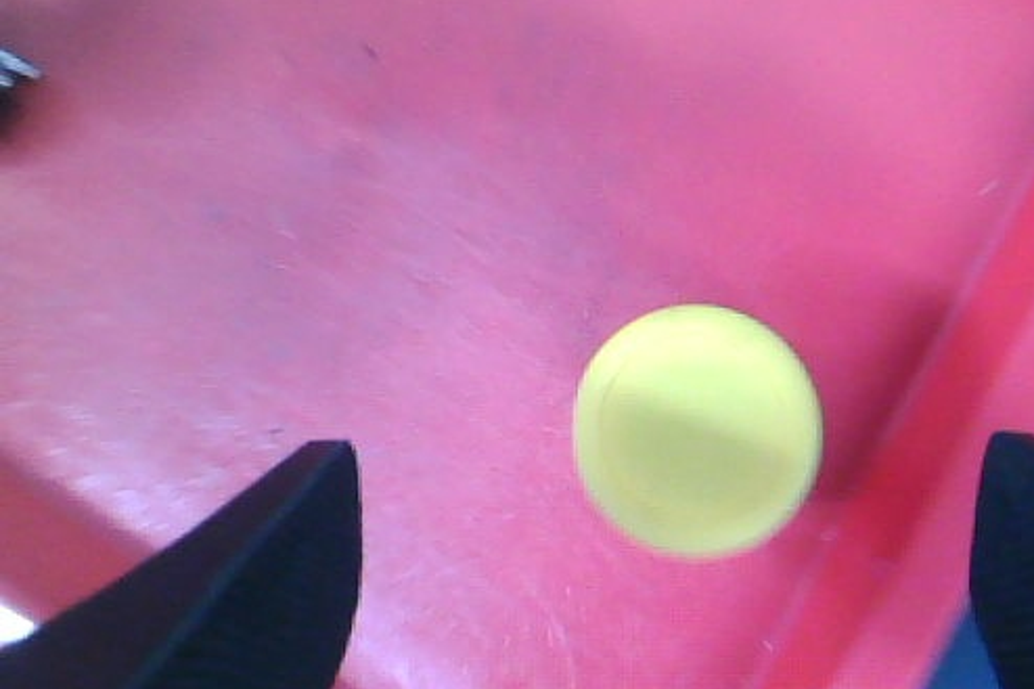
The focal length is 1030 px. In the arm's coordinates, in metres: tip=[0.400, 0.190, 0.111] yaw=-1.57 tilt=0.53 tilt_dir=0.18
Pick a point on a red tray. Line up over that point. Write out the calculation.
Red tray: pixel (444, 80)
Going straight down, the gripper lands at: (692, 488)
Error right in the image ≈ -0.068 m
Error up in the image ≈ 0.093 m
Image right, in the arm's axes = (cos(yaw), sin(yaw)) = (cos(-1.57), sin(-1.57)) = (0.001, -1.000)
Image up, in the arm's axes = (-sin(yaw), cos(yaw)) = (1.000, 0.001)
Move = error right · image right + error up · image up = -0.068 · (0.001, -1.000) + 0.093 · (1.000, 0.001) = (0.093, 0.068) m
Target = tip + move = (0.400, 0.190) + (0.093, 0.068) = (0.493, 0.258) m
Distance to move = √(0.093² + 0.068²) = 0.115 m
Lined up to begin with (within 0.02 m)? 0.115 ≥ 0.02, so no
